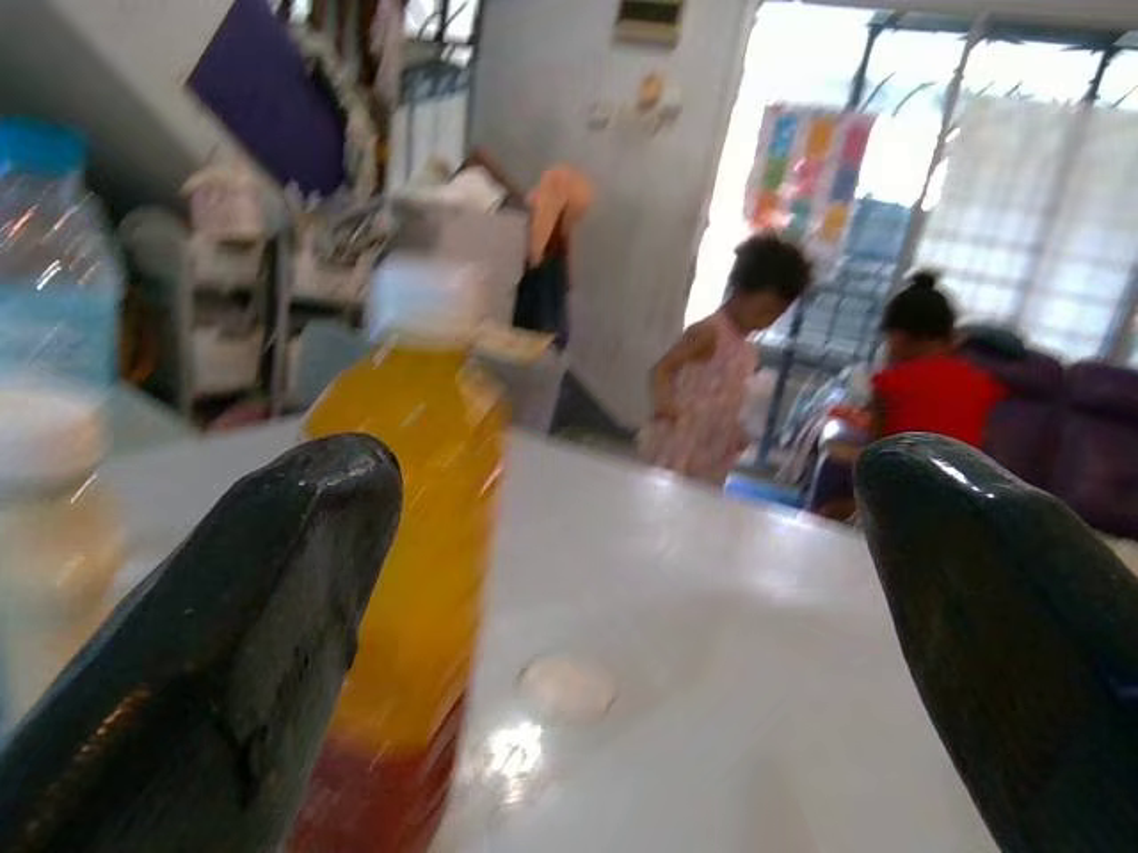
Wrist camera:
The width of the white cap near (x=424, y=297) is 21 millimeters.
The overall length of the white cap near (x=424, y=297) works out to 30 millimeters.
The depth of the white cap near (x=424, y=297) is 186 millimeters.
